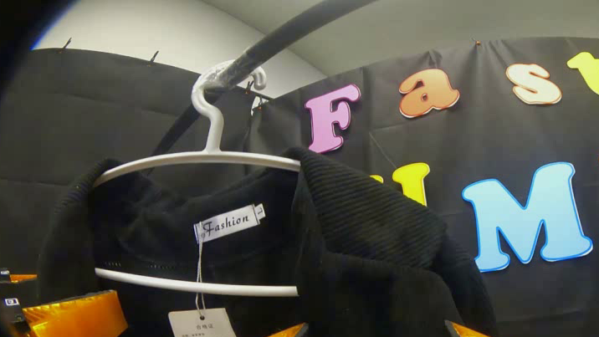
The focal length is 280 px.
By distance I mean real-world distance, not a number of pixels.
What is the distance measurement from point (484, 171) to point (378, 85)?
0.626 metres

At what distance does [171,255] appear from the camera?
17.3 centimetres

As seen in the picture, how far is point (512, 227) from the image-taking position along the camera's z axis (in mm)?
512

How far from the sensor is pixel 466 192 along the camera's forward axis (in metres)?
0.644

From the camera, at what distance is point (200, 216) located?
0.186 m

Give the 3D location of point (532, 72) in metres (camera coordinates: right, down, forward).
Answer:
(0.781, -0.465, 0.644)

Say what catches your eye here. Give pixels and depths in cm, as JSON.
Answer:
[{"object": "white neck label", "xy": [229, 222], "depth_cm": 17.7}]

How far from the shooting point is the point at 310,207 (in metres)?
0.146

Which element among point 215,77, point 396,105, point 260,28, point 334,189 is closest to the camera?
point 334,189

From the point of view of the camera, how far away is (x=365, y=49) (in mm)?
2528

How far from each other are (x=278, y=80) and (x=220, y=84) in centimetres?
243.9

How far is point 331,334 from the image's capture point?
0.118m

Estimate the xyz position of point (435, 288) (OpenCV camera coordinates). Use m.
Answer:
(0.070, 0.073, 0.116)

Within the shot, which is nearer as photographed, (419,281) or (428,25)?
(419,281)

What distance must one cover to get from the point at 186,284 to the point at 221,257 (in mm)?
33

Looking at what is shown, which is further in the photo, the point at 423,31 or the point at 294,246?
the point at 423,31

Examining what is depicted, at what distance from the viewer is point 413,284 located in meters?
0.117

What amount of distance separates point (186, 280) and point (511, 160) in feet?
2.648
